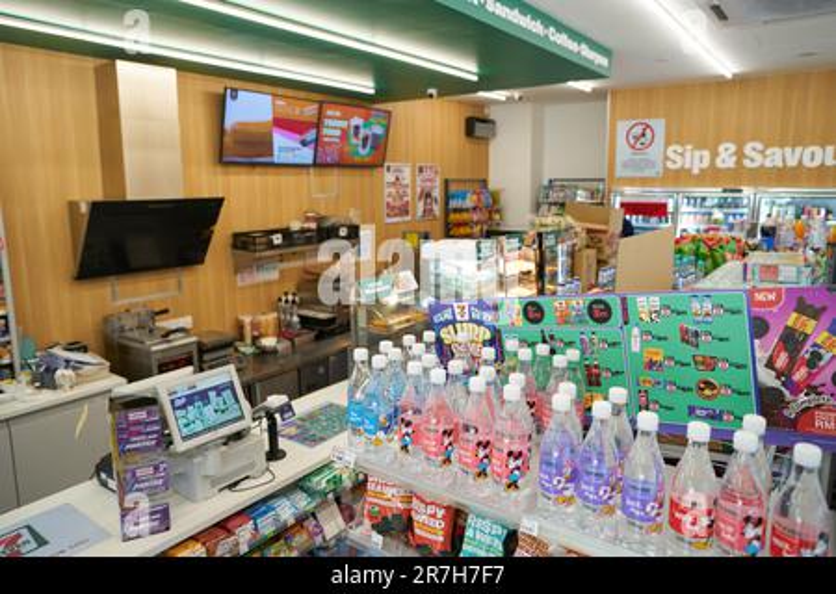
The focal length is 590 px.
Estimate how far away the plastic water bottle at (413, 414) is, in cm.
161.0
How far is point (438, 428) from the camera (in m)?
1.53
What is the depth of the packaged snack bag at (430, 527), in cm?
157.6
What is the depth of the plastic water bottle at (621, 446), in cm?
137.1
